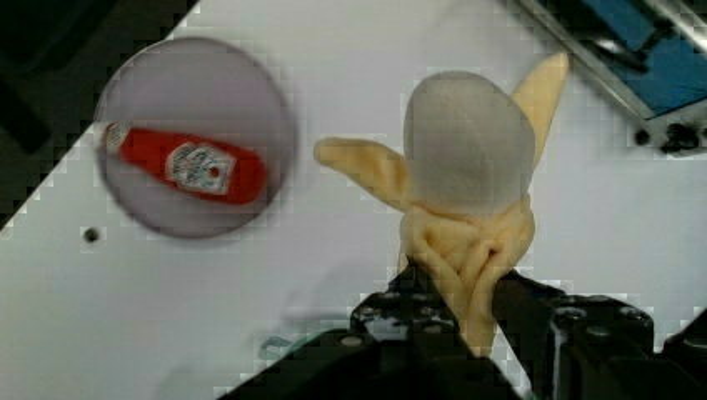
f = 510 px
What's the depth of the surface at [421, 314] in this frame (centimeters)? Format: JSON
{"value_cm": 12}
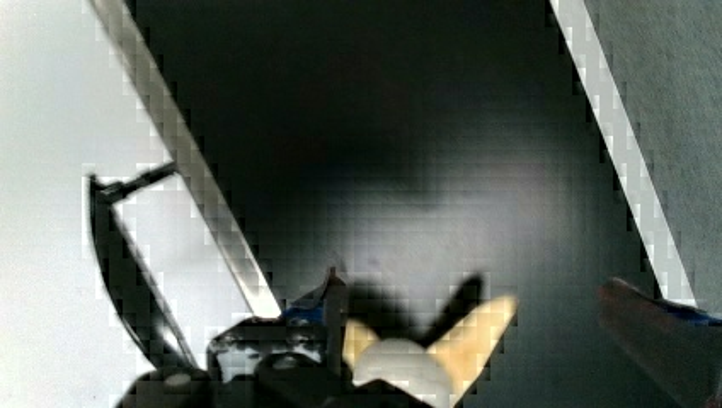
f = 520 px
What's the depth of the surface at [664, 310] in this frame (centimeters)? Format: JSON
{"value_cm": 14}
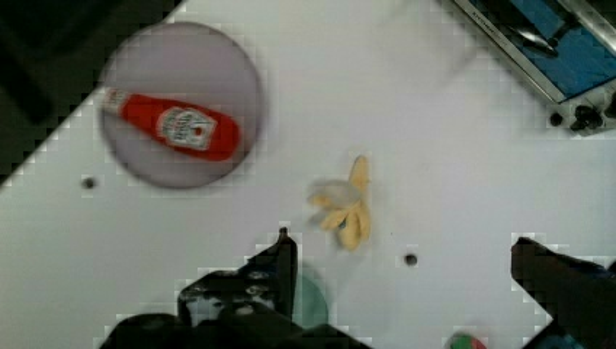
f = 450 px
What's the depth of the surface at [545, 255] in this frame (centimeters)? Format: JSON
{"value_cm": 15}
